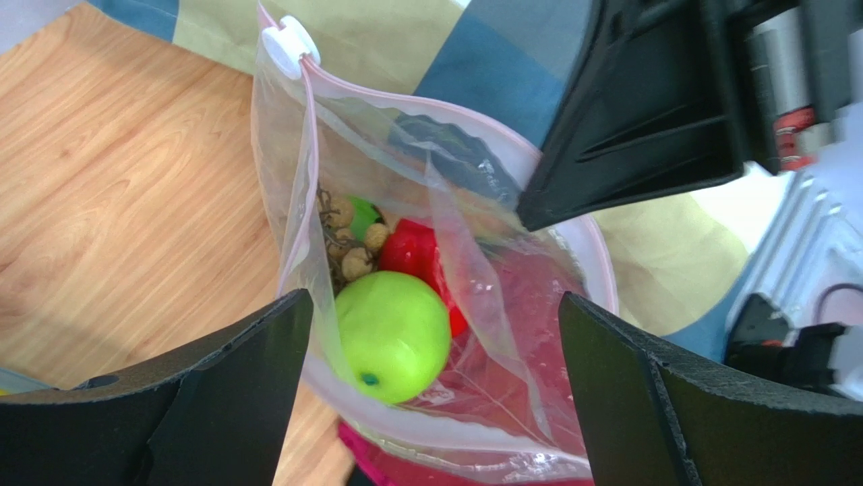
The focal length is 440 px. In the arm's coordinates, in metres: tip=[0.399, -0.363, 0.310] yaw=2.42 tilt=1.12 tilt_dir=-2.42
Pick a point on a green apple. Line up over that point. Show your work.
Green apple: at (381, 353)
Spot straight below the gripper: (360, 332)
Offset right in the image ≈ -0.004 m
Offset up in the image ≈ -0.018 m
Image right, in the arm's axes = (cos(yaw), sin(yaw)) = (cos(2.42), sin(2.42)) = (-0.751, 0.661)
Image up, in the arm's axes = (-sin(yaw), cos(yaw)) = (-0.661, -0.751)
Move = offset right · image right + offset up · image up = -0.004 · (-0.751, 0.661) + (-0.018) · (-0.661, -0.751) = (0.015, 0.011) m
Goal = tip + move = (0.399, -0.363) + (0.015, 0.011) = (0.414, -0.352) m
Distance to move = √(0.015² + 0.011²) = 0.019 m
Lined up before the move (within 0.02 m)? 0.019 < 0.02, so yes
